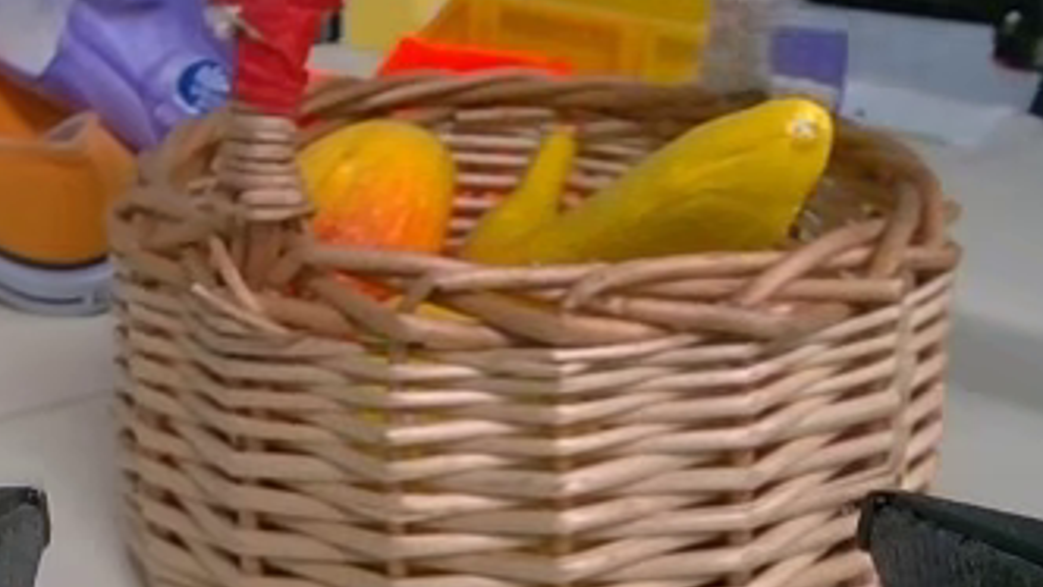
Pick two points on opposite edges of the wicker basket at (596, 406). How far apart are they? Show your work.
Real span ≈ 17.4 cm
Opposite edges: (124, 406), (940, 406)
Span in pixels = 940 - 124 = 816 px
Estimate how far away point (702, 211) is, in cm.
29.0
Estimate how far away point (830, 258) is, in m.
0.230
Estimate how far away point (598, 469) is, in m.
0.225
